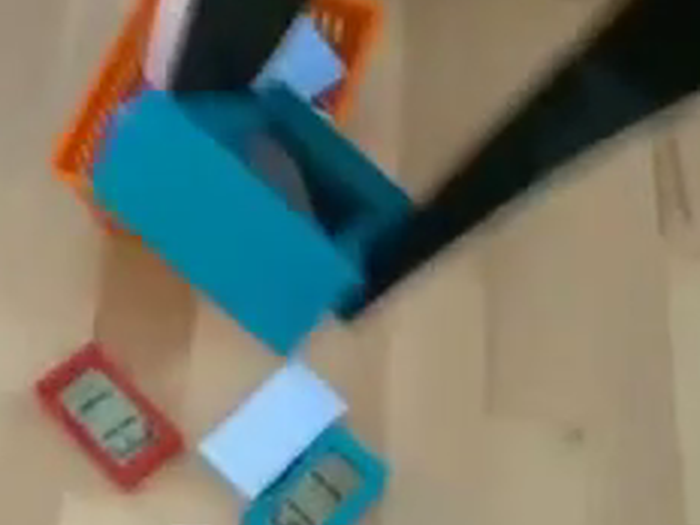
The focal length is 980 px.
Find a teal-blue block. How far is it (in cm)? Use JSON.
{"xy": [279, 270], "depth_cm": 12.7}
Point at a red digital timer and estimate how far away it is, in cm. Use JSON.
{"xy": [116, 423], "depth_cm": 42.9}
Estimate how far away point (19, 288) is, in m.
0.464
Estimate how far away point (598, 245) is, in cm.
50.8
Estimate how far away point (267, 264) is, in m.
0.127
